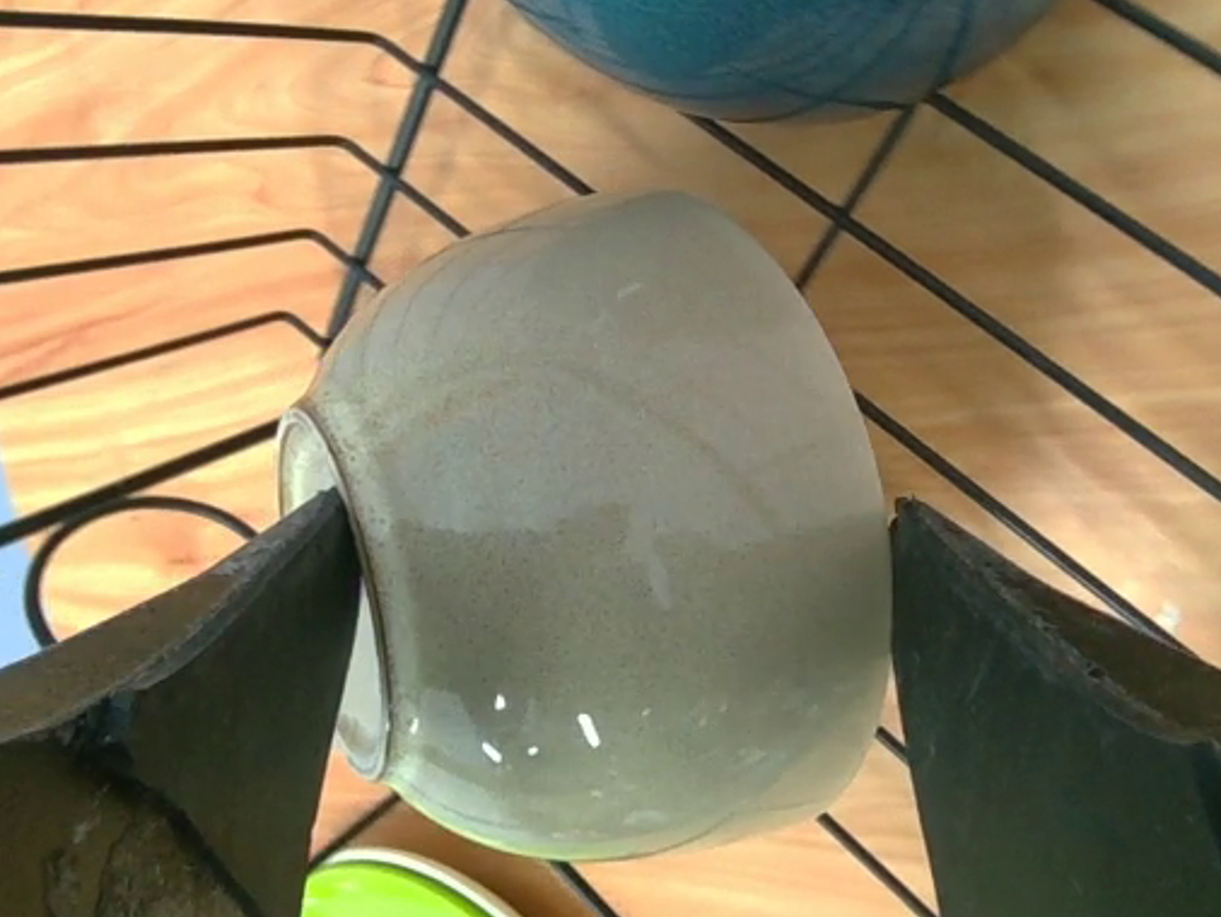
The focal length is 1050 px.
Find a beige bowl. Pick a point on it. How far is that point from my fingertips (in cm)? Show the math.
Where the fingertips would meet: at (626, 518), depth ≈ 14.9 cm
Beige bowl: at (577, 428), depth ≈ 13.1 cm
Ahead = object depth - fingertip depth = 13.1 - 14.9 = -1.8 cm
Right of the fingertips ≈ -0.6 cm
Down from the fingertips ≈ -1.3 cm
Straight-line distance = √(ahead² + right² + down²) = √((-1.8)² + (-0.6)² + (-1.3)²) = 2.3 cm
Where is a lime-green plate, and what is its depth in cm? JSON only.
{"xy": [394, 910], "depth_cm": 32.6}
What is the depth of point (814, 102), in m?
0.162
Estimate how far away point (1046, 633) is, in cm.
9.6
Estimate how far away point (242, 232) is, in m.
0.312
